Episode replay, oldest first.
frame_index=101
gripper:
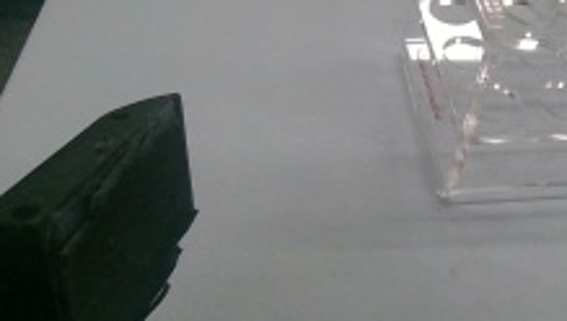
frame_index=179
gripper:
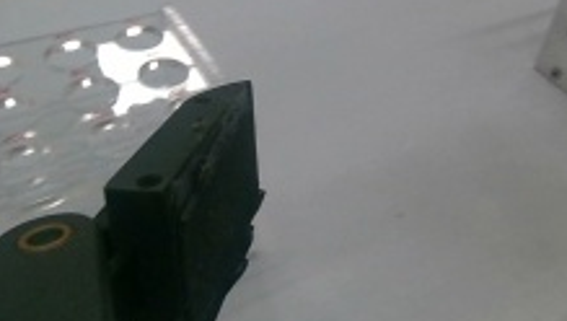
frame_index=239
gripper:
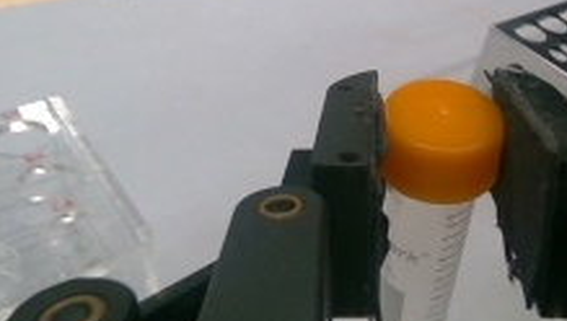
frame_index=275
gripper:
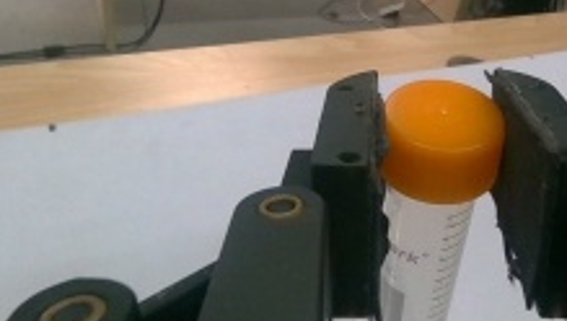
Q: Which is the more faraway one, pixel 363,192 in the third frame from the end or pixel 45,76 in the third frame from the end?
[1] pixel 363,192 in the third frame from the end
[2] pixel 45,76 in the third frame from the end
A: 1
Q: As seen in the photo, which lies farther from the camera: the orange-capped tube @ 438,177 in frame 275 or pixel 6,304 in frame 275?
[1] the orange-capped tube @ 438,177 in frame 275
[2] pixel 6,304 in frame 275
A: 2
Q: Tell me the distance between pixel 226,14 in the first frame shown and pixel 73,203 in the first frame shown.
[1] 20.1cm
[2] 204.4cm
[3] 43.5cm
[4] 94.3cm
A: 1
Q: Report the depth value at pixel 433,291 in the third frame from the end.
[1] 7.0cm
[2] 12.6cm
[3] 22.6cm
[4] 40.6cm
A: 3
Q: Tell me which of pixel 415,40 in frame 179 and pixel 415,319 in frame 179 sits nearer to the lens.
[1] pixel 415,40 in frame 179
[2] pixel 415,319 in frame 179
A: 2
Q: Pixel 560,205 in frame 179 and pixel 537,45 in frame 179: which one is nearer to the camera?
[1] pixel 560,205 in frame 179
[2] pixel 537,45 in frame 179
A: 1
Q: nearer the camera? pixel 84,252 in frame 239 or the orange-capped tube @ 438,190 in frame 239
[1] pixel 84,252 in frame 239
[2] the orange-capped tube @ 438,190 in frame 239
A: 2
